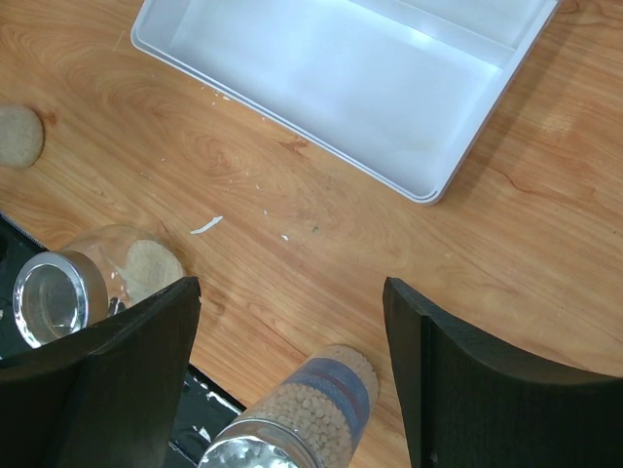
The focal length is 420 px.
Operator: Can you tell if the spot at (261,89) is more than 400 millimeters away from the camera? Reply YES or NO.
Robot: NO
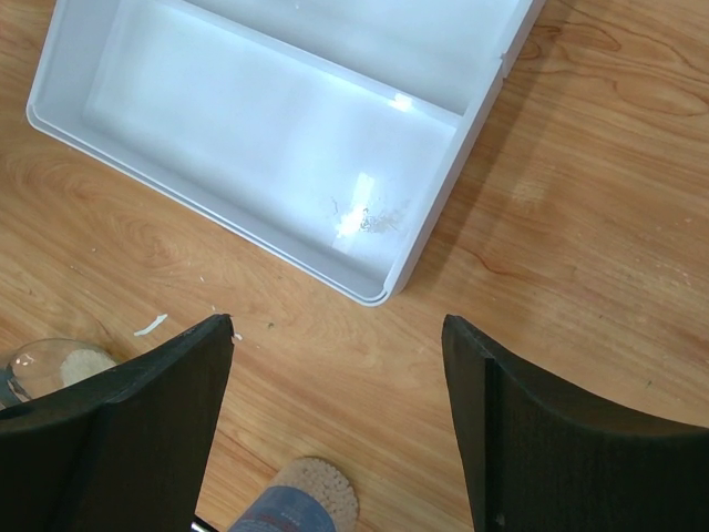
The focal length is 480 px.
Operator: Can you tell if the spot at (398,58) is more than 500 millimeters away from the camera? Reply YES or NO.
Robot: NO
